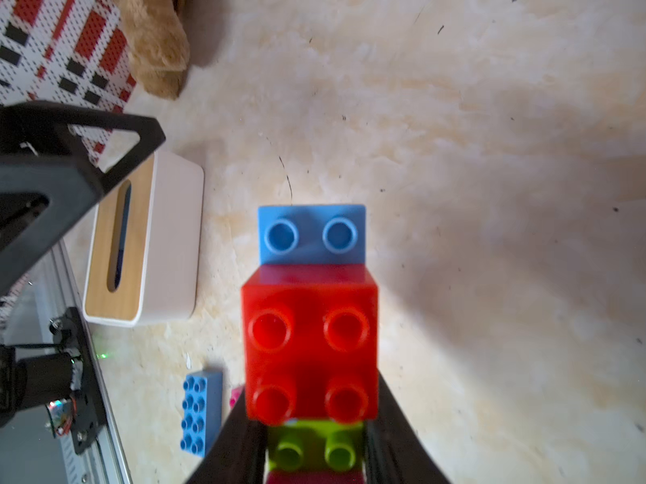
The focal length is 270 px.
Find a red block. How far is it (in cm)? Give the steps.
Location: (307, 306)
Edges: (245, 345), (376, 344)
Apparent size = sqrt((376 - 245)^2 + (345 - 344)^2) = 131 px
Real size ≈ 3.1 cm
Distance from the camera = focal length * real size / apparent size = 270 * 3.1 / 131 = 6.4 cm
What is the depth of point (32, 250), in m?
0.10
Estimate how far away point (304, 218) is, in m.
0.08
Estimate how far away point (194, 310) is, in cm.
30.9
